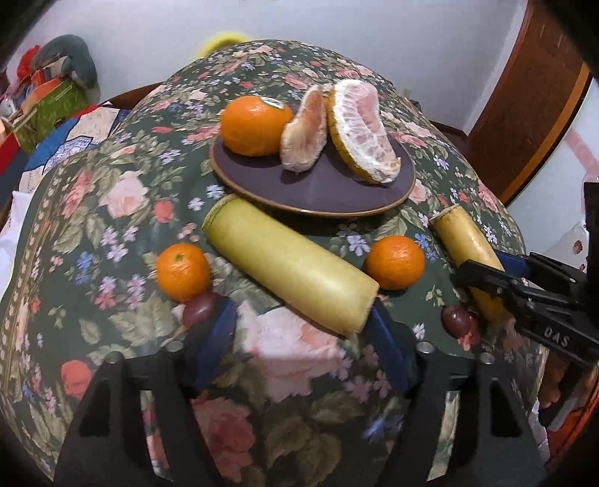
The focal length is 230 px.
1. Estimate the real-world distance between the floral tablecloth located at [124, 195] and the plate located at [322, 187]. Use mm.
~170 mm
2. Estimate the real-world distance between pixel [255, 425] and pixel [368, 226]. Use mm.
~157 mm
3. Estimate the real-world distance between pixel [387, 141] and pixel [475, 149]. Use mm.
~2231 mm
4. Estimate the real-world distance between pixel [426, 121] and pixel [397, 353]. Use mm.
~537 mm
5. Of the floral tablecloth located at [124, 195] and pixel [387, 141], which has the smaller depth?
The floral tablecloth located at [124, 195]
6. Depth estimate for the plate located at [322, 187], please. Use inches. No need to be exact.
~7 in
